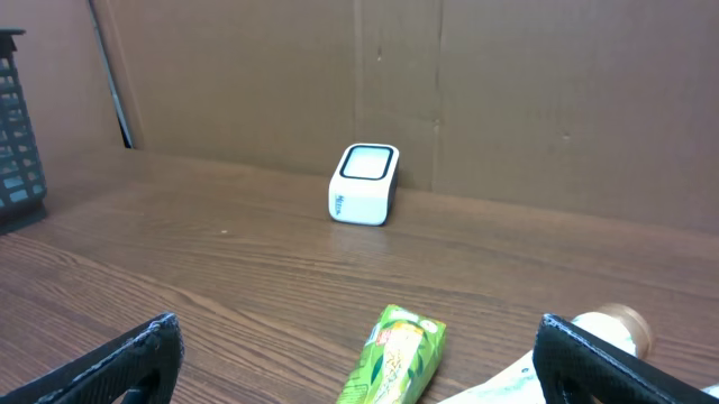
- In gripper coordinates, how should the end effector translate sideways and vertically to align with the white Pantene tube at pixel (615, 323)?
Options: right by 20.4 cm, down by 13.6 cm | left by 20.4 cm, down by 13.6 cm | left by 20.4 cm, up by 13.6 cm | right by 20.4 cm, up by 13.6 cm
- right by 20.4 cm, down by 13.6 cm
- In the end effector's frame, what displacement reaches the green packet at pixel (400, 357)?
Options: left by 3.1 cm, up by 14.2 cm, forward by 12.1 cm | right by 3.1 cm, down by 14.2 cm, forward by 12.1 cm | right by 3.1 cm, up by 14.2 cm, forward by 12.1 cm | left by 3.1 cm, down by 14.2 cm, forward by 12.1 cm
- right by 3.1 cm, down by 14.2 cm, forward by 12.1 cm
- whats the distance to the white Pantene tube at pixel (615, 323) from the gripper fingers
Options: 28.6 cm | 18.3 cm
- 28.6 cm
